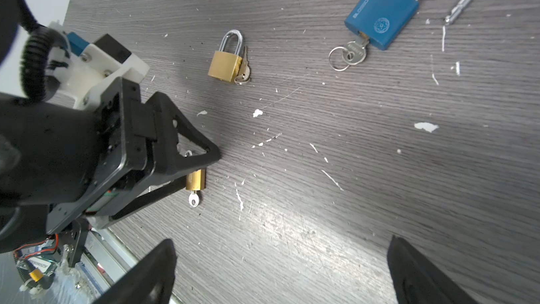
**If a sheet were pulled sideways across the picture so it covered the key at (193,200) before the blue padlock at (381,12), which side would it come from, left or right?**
left

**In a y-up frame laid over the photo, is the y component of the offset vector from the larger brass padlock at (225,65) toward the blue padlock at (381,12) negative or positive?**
positive

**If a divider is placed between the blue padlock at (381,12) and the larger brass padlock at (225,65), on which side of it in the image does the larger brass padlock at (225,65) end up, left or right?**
left

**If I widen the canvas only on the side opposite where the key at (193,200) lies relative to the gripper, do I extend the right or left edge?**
right

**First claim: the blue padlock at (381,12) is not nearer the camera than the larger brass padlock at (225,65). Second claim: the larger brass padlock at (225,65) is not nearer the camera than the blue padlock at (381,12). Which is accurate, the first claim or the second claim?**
the second claim

